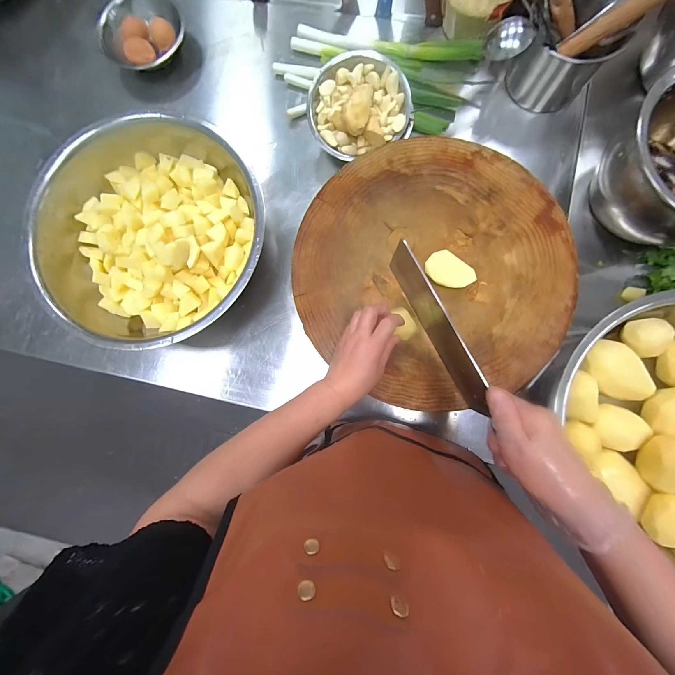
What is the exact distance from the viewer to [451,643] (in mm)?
142

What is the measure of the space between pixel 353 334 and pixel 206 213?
34.4cm

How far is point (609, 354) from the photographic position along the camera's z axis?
454 millimetres

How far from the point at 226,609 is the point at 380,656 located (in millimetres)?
80

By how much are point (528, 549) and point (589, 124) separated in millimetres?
743

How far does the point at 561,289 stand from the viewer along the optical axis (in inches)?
17.12

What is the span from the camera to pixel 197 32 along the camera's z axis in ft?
2.018

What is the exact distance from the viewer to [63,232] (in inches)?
20.94

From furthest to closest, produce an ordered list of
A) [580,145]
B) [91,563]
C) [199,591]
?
[580,145]
[91,563]
[199,591]

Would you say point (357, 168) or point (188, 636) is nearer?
point (188, 636)

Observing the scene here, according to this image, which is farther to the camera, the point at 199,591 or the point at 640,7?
the point at 640,7

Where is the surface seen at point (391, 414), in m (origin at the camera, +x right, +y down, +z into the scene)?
(0.097, 0.137, 0.530)

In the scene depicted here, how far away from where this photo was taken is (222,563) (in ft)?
0.601

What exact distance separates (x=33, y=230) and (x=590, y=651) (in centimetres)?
77.3

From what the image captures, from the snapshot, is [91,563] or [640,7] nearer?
[91,563]

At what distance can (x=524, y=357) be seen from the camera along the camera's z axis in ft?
1.410

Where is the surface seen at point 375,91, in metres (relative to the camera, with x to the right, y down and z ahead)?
(0.064, -0.415, 0.503)

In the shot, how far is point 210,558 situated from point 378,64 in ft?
2.259

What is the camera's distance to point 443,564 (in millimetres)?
174

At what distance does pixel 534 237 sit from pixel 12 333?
3.113 ft

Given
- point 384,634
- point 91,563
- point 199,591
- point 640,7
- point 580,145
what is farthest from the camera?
point 580,145

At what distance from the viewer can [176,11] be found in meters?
0.591

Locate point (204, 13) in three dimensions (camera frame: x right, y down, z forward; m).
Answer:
(-0.273, -0.666, 0.613)
